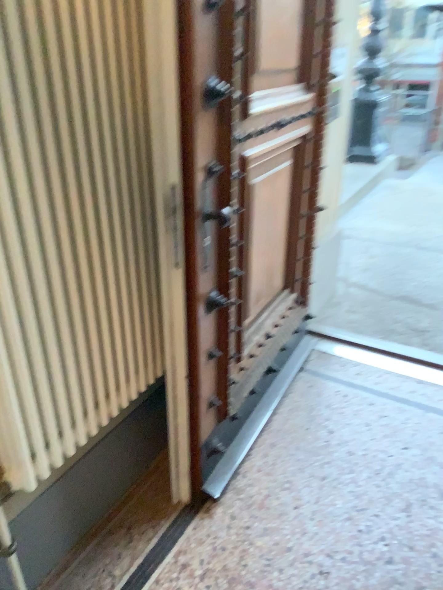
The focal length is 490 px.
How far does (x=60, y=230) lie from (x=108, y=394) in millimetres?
585

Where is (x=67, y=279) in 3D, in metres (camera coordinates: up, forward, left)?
(0.02, 1.20, 0.38)

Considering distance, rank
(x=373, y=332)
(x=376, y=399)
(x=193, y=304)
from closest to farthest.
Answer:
(x=193, y=304), (x=376, y=399), (x=373, y=332)

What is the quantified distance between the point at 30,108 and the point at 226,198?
0.61 meters

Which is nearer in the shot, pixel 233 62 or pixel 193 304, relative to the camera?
pixel 233 62

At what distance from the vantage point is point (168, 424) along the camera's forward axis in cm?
158

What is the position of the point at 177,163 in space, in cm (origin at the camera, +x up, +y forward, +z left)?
(31, 123, 11)

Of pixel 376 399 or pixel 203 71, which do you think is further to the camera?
pixel 376 399

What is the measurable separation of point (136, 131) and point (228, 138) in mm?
248

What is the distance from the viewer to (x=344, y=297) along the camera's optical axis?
3336 mm

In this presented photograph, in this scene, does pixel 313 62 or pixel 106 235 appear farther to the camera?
pixel 313 62

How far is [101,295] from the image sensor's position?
1366 millimetres

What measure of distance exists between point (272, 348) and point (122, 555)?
43.2 inches

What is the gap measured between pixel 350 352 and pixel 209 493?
1.25 meters

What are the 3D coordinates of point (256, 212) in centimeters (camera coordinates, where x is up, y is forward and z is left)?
(29, 183, -13)

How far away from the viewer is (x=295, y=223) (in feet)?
7.99

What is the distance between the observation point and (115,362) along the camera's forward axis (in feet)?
4.91

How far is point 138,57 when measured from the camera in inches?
43.5

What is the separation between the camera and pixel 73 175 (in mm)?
1151

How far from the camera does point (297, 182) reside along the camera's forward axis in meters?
2.37

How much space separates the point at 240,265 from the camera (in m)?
1.78

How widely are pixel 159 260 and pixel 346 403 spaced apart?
134cm

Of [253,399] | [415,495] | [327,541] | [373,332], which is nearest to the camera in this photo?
[327,541]
